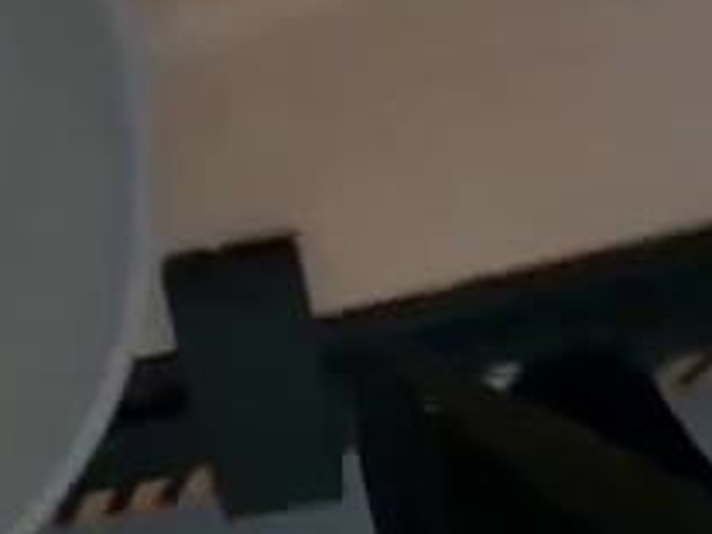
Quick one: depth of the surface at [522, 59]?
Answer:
about 20.1 centimeters
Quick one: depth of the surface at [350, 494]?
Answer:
about 24.3 centimeters
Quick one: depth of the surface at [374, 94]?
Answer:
about 20.0 centimeters
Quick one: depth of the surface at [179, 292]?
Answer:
about 21.0 centimeters
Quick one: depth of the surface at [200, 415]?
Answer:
about 22.3 centimeters
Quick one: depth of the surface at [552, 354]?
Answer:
about 23.4 centimeters
